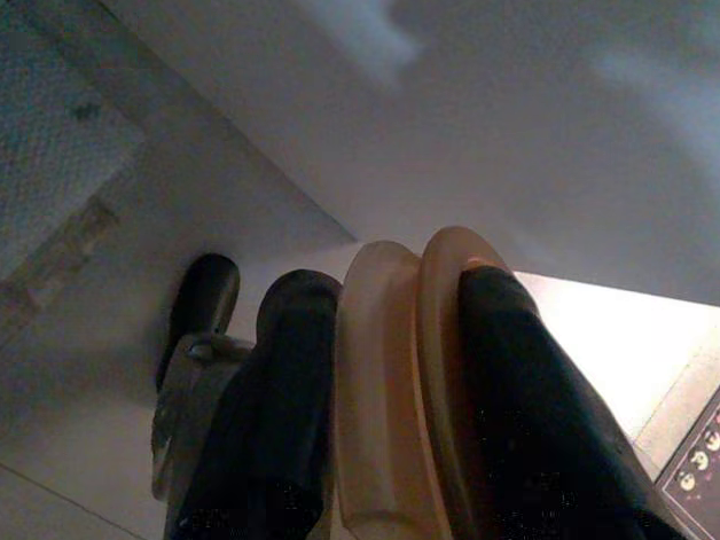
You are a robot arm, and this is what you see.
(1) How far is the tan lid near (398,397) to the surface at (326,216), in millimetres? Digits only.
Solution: 575
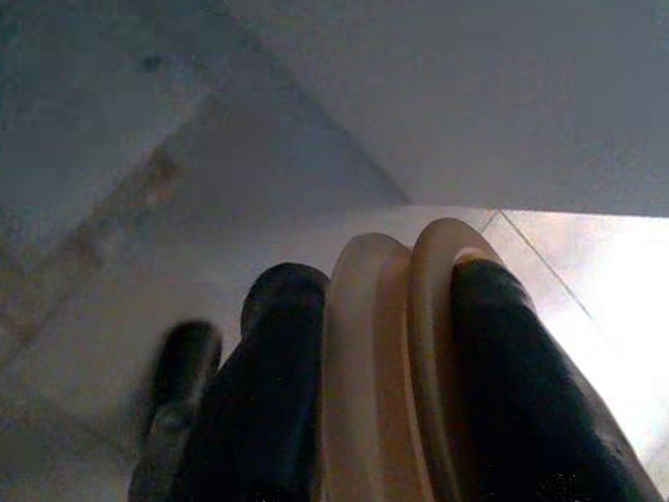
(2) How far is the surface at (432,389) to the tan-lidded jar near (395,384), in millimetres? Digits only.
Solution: 5
